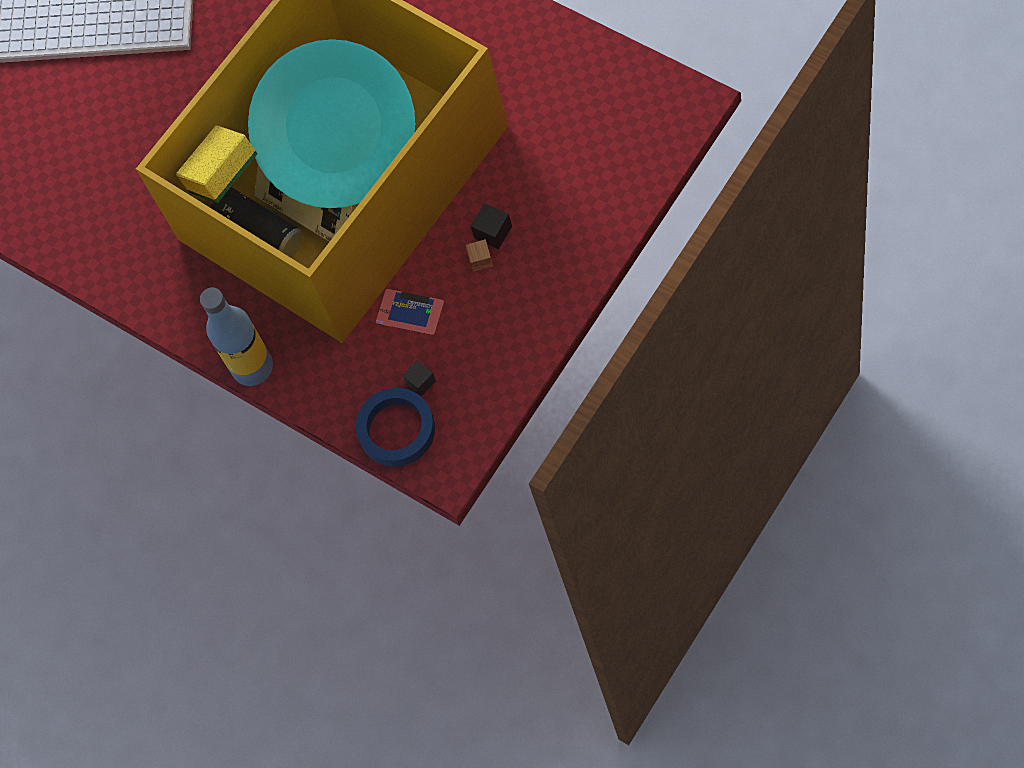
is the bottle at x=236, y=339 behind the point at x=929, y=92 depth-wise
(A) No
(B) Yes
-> A
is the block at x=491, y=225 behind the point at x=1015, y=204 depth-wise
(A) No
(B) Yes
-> A
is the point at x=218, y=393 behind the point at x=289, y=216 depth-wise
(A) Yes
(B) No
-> A
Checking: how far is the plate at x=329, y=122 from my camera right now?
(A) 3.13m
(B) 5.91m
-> A
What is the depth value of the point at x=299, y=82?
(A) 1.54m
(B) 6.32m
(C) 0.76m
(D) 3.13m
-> D
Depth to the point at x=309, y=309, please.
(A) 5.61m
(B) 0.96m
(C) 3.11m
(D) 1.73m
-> C
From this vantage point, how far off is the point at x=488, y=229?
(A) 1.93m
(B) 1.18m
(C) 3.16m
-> C
